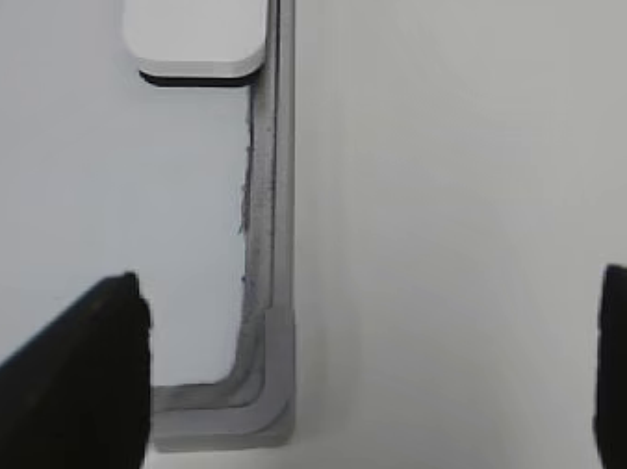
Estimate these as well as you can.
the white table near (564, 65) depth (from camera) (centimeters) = 41.9
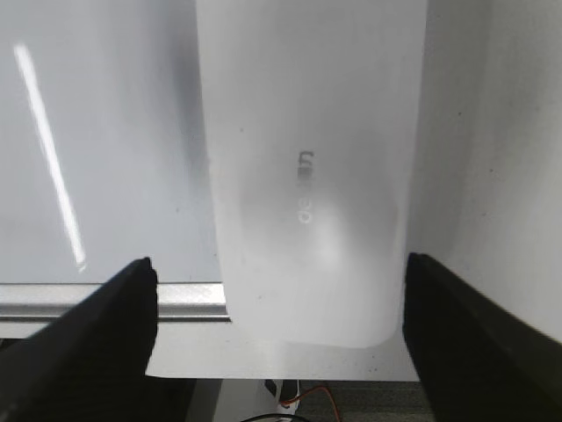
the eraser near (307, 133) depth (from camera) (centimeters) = 13.7
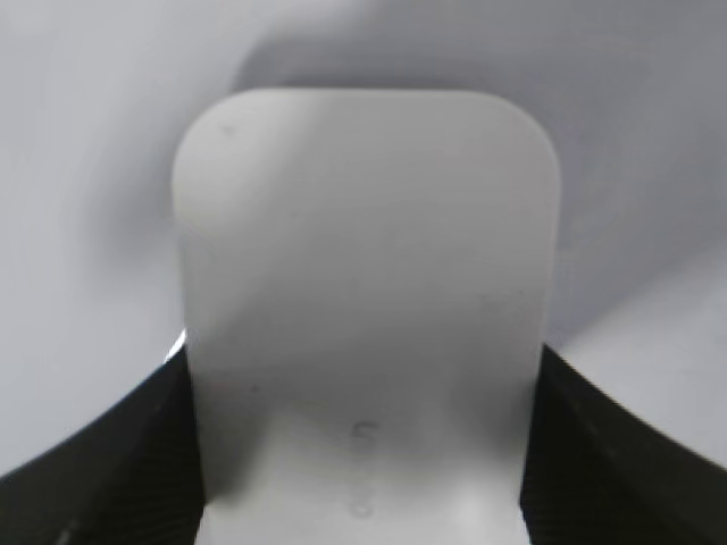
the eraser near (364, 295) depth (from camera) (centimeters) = 9.8
